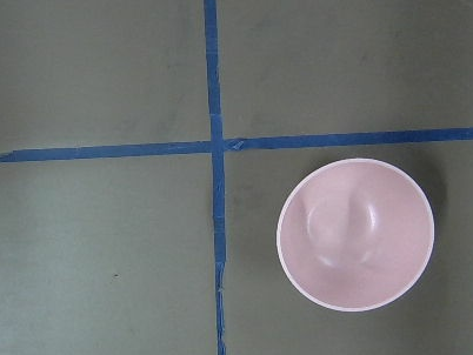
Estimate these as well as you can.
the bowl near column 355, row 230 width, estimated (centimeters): 12.1
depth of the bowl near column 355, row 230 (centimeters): 46.3
